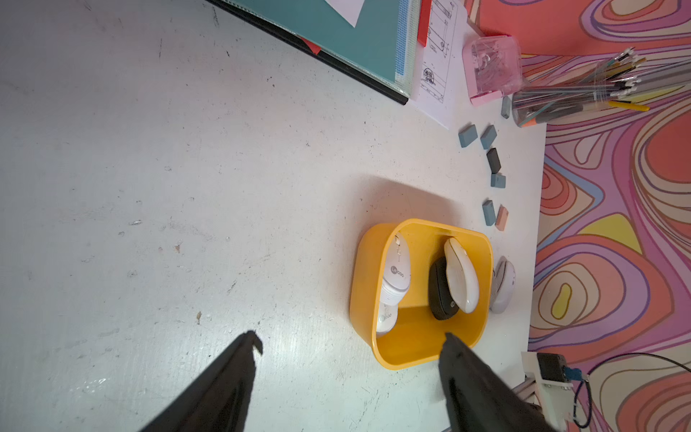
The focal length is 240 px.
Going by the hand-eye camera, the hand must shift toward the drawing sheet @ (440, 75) up.
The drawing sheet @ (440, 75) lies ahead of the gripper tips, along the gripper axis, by 38.9 cm.
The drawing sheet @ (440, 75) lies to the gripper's right.
